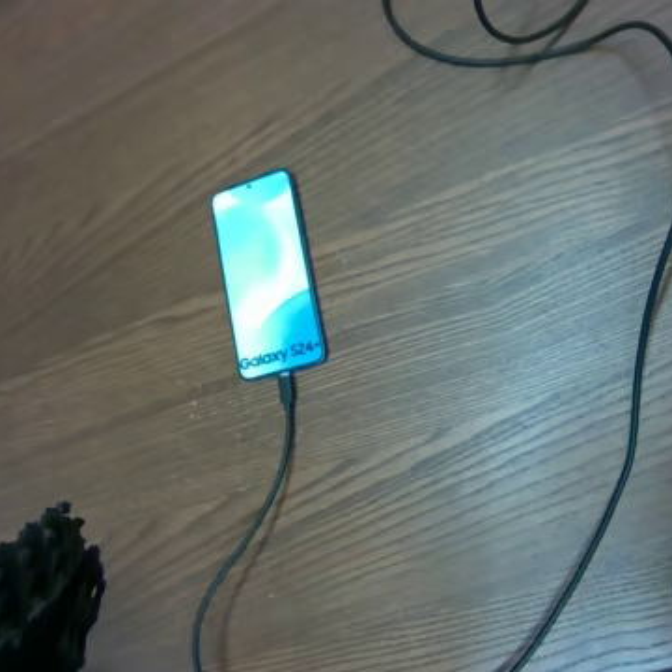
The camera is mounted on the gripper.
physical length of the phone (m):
0.158
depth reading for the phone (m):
0.470
